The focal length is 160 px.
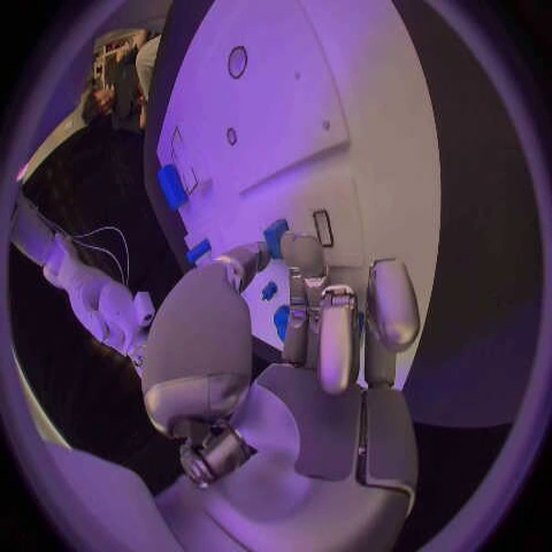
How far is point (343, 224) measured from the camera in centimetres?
9.7

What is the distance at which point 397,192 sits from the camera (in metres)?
0.070

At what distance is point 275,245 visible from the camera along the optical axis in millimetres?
119

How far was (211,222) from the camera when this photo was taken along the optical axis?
0.207 meters

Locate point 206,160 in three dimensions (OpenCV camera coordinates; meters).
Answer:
(-0.085, -0.108, 0.150)

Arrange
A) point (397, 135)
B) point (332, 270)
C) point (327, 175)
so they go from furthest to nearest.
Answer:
point (332, 270)
point (327, 175)
point (397, 135)

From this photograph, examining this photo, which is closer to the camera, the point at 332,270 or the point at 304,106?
the point at 304,106

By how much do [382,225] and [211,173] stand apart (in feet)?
0.585

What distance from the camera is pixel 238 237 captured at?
183 millimetres

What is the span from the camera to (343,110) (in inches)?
2.57

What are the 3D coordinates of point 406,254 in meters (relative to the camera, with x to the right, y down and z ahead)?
(0.085, -0.011, 0.083)

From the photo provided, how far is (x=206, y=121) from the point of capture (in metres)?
0.117

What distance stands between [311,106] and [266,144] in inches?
1.61

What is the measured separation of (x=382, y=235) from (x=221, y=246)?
0.651 ft

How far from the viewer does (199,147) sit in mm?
142

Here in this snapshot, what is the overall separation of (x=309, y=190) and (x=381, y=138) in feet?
0.175

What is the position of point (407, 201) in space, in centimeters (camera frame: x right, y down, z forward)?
(7.6, -3.5, 6.9)

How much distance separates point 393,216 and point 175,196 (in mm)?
276

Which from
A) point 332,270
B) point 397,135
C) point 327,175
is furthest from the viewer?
point 332,270

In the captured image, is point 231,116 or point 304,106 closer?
point 304,106

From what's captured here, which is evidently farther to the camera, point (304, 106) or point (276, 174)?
point (276, 174)

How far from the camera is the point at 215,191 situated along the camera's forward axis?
0.554 ft

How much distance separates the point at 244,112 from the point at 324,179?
77 mm
